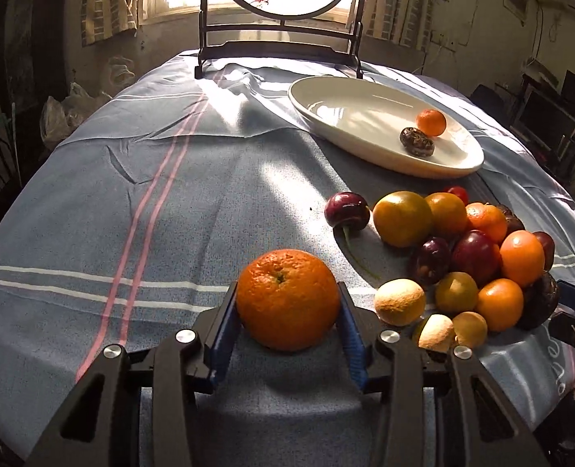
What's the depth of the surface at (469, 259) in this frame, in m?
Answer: 0.13m.
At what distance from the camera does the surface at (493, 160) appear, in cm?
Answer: 29cm.
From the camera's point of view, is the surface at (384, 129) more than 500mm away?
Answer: No.
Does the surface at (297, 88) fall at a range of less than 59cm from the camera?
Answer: Yes.
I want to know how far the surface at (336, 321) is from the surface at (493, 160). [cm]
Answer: 40cm.
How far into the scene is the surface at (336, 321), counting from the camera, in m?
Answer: 0.11m.
